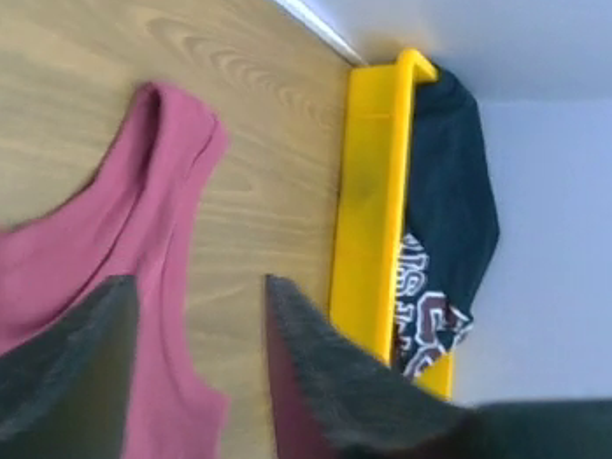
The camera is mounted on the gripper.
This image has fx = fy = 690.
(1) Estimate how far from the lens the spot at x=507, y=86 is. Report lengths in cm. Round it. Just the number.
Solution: 76
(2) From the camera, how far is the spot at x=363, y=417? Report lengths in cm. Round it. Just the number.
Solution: 8
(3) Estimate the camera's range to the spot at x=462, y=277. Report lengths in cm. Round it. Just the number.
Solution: 75
